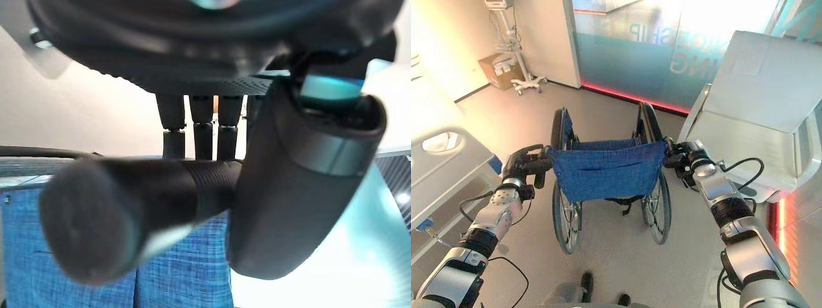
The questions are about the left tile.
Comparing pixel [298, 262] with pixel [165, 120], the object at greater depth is pixel [165, 120].
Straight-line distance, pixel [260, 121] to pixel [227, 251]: 5cm.
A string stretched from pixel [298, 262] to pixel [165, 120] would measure 10cm.
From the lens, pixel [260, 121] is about 5cm away.
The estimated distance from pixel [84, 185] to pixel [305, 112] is 5cm.
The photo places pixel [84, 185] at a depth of 4cm.
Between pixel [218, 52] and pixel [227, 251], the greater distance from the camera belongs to pixel [227, 251].
